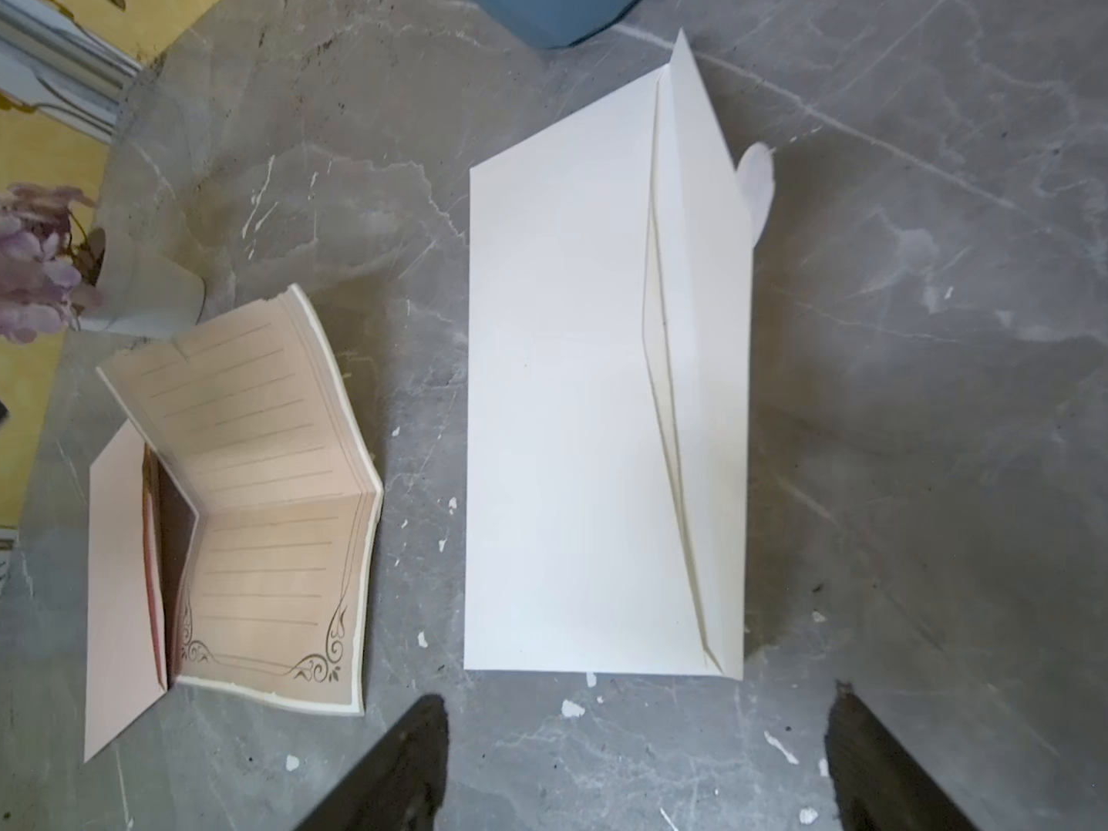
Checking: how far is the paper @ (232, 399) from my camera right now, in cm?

27.8 centimetres

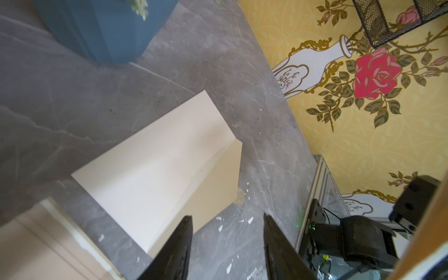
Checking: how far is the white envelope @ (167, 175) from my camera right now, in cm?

21.3 centimetres

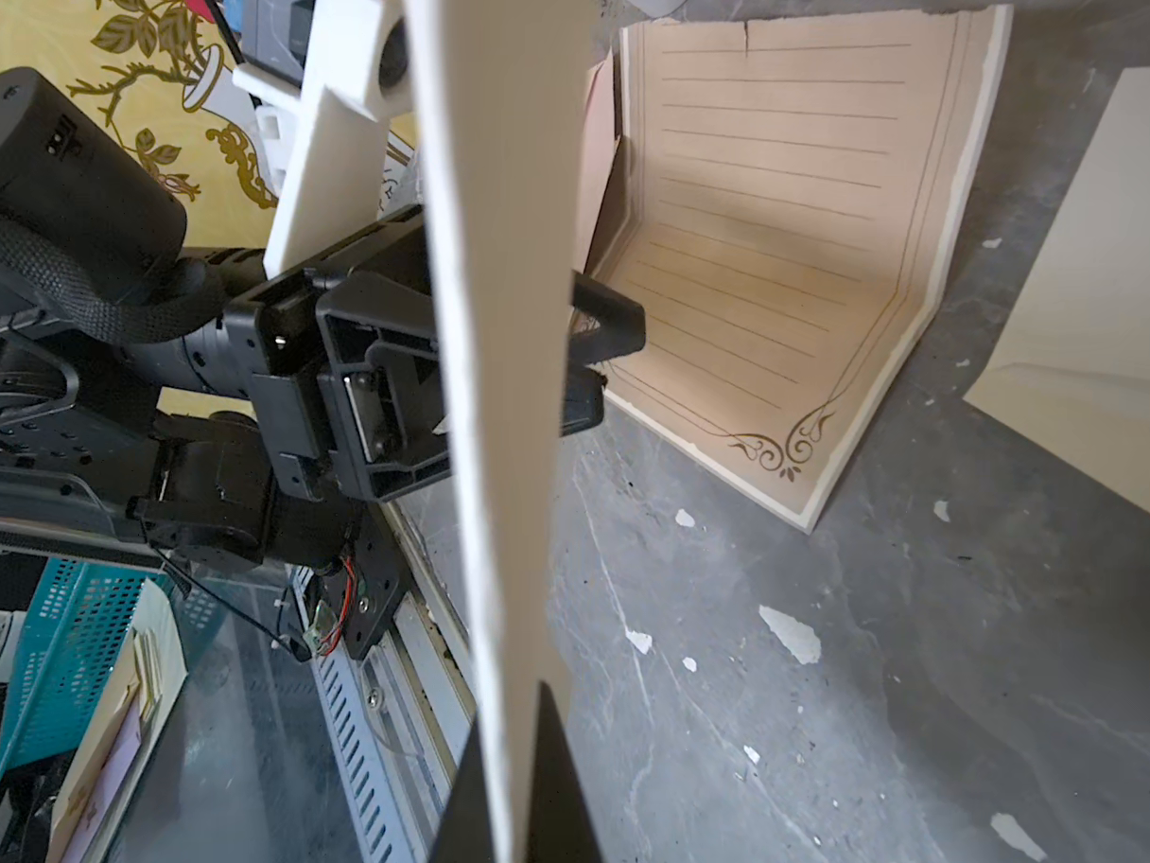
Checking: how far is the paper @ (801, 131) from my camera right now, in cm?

27.9 centimetres

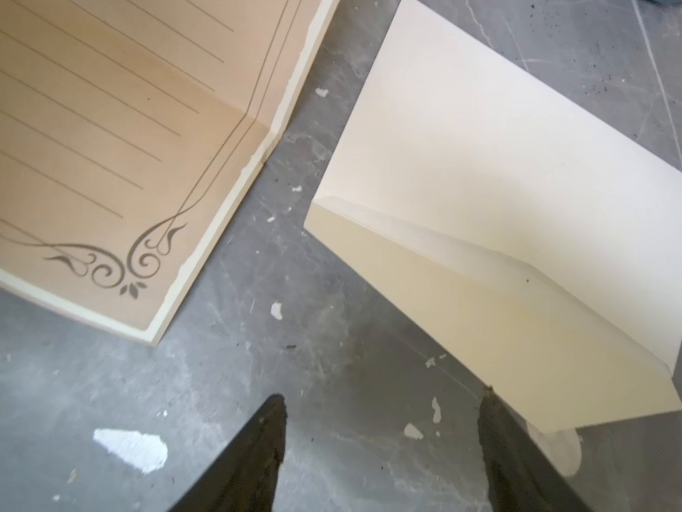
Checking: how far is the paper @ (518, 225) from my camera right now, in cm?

16.8 centimetres

